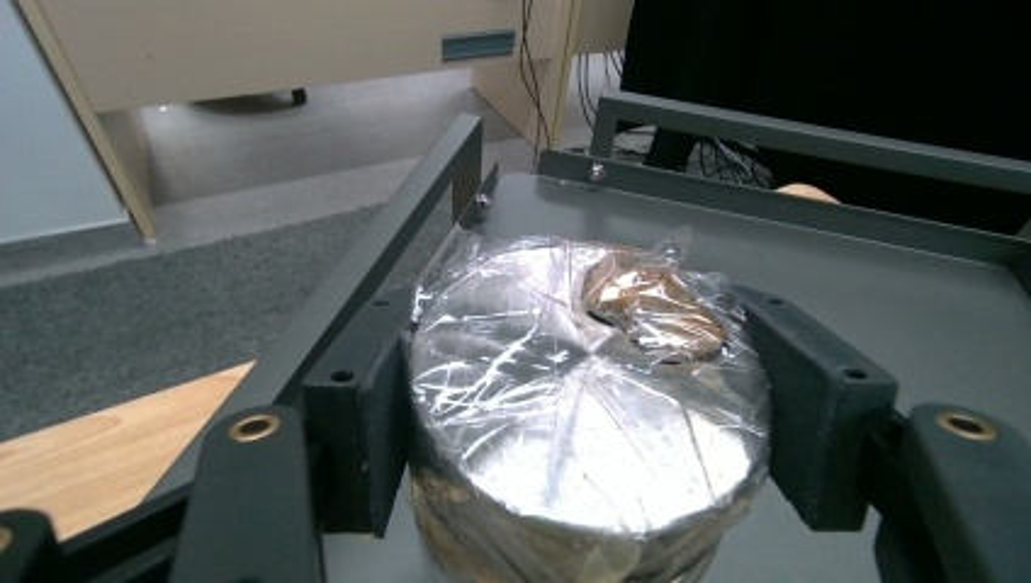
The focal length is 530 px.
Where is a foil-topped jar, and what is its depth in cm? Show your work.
Position in the image: (592, 389)
Endpoints: (413, 407), (768, 413)
Size in the image = sqrt((768 - 413)^2 + (413 - 407)^2) = 355 px
Real size ≈ 5.2 cm
Distance from the camera = focal length * real size / size in the image = 530 * 5.2 / 355 = 7.8 cm
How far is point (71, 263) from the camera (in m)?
1.27
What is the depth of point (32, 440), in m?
0.31
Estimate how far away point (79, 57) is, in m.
1.05
